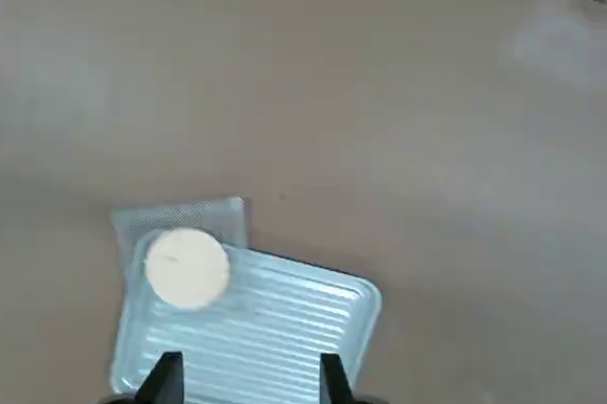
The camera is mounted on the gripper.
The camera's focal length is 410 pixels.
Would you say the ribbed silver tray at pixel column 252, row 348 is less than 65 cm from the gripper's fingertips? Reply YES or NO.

YES

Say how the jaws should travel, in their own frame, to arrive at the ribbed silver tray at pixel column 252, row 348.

2.0 cm left, 10.5 cm down, 27.8 cm forward

